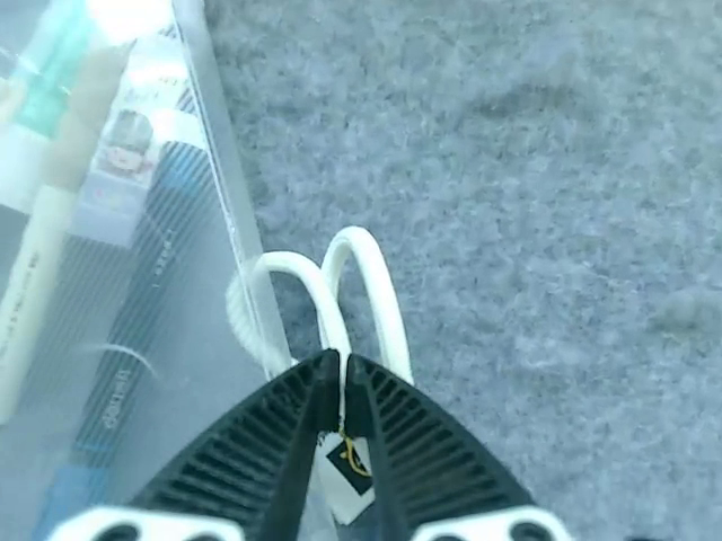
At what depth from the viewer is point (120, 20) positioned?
0.518 feet

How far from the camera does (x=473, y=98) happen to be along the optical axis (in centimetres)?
15.2

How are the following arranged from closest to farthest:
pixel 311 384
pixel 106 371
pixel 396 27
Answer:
pixel 311 384, pixel 106 371, pixel 396 27

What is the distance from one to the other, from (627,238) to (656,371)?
36 millimetres

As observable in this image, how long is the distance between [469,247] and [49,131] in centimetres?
12.4

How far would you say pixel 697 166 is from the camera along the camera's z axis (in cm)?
14.5

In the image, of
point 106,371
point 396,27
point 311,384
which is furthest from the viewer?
point 396,27

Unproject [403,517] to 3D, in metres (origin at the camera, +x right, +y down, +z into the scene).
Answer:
(0.004, 0.038, 0.078)

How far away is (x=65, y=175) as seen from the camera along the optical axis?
0.14 meters

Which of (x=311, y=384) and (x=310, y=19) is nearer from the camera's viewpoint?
(x=311, y=384)

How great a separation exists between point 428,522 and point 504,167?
0.336 feet

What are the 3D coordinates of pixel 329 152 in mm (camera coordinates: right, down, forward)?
(-13, -35, 151)

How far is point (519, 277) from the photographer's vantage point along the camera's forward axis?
0.14 m

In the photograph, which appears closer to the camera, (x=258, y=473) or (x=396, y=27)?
(x=258, y=473)

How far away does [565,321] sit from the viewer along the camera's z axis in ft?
0.45

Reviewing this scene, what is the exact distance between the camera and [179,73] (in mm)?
152

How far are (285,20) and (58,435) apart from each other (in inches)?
5.35

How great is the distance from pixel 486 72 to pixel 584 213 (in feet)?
0.17

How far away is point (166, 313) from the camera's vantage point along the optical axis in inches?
5.43

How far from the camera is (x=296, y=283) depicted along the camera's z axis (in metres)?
0.14

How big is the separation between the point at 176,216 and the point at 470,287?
0.09m

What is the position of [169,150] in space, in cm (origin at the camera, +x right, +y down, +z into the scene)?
(-5.8, -3.4, 14.5)

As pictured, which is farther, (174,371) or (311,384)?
(174,371)
